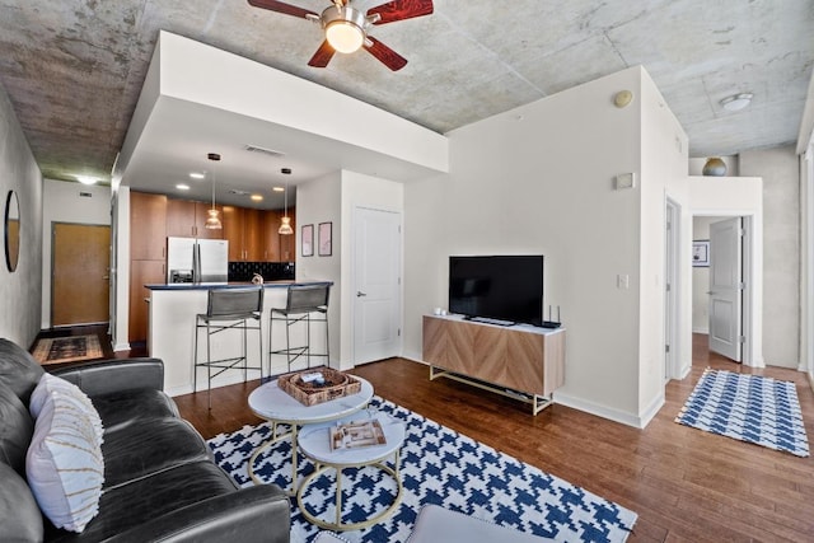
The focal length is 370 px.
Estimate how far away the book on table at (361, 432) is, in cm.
196.8
